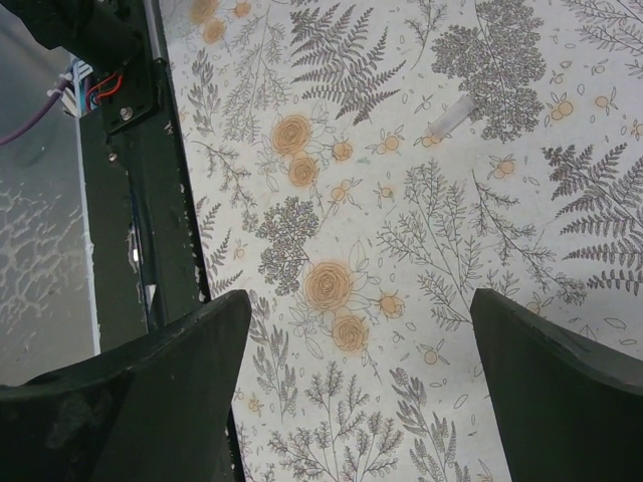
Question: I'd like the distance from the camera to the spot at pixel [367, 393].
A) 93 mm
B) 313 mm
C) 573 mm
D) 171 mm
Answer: B

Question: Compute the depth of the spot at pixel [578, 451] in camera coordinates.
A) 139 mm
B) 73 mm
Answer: B

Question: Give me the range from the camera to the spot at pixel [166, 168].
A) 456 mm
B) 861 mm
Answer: A

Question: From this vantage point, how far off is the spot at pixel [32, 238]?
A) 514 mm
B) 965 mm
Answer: A

